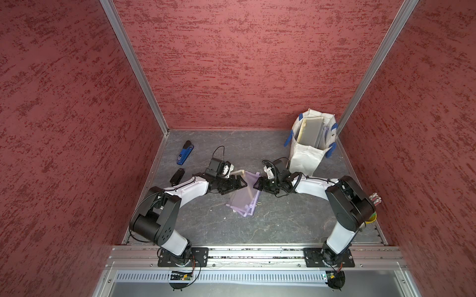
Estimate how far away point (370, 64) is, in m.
0.91
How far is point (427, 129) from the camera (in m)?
0.66
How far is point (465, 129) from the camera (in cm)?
54.8
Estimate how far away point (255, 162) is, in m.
1.07
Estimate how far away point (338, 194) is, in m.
0.50
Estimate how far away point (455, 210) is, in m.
0.57
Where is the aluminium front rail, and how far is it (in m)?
(366, 257), 0.769 m
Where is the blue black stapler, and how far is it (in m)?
(188, 147), 1.105 m
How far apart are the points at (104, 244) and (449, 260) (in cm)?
124.8
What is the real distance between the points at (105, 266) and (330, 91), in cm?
137.6
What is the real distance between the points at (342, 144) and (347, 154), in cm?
8.1
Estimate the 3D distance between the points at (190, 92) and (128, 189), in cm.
60.5
